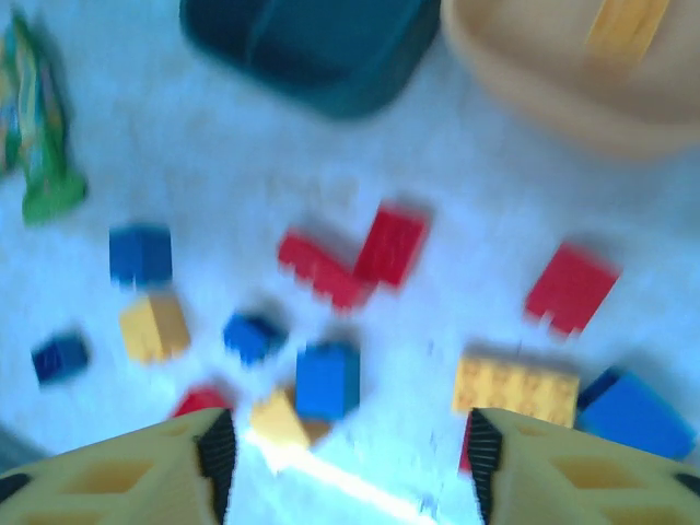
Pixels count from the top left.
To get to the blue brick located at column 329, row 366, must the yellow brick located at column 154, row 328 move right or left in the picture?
right
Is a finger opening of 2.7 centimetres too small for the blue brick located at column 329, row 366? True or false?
true
